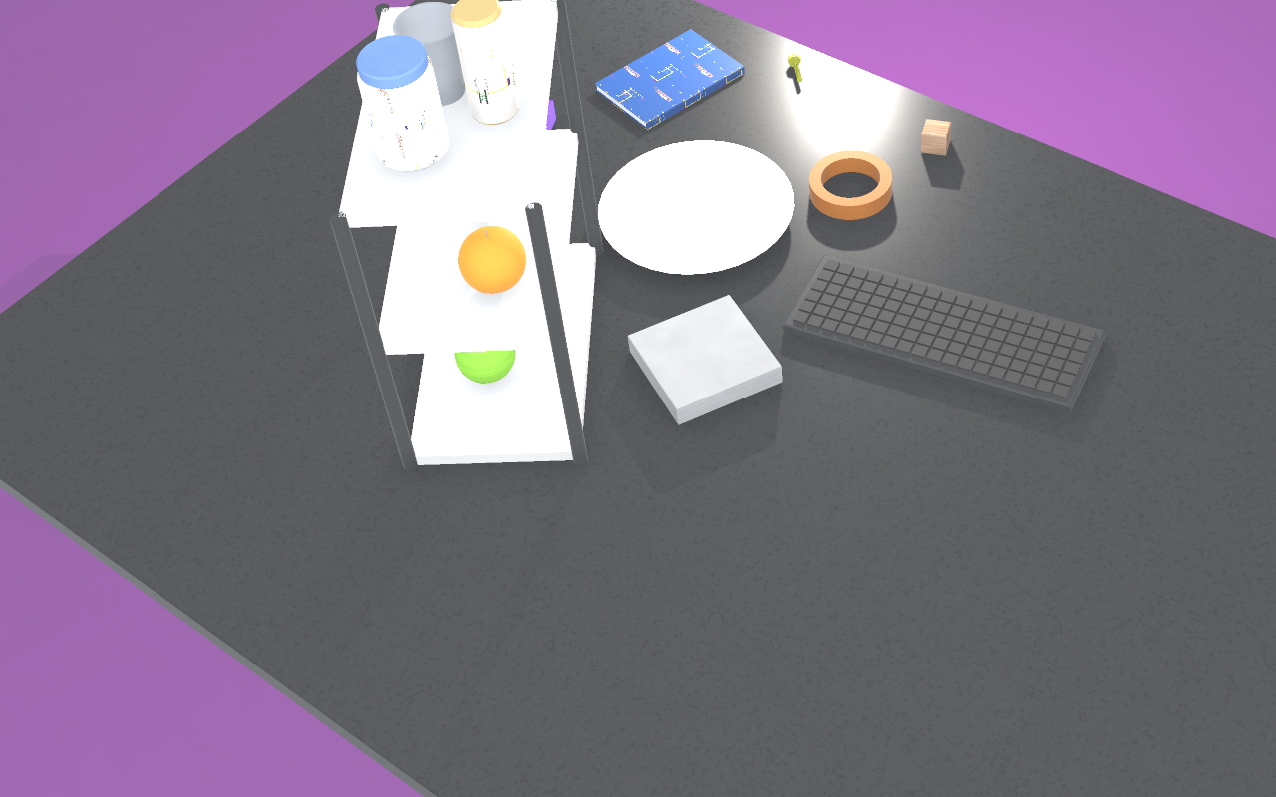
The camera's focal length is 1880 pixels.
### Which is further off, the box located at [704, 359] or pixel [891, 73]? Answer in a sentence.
Pixel [891, 73] is the farther one.

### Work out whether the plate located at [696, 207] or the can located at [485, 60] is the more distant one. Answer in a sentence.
I think the plate.

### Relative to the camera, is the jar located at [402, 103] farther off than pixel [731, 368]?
No.

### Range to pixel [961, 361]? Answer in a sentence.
The depth is 2.19 m.

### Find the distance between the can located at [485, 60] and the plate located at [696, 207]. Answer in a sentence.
That's roughly 0.58 m.

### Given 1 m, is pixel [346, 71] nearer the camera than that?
No.

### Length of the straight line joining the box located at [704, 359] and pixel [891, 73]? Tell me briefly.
Approximately 1.51 m.

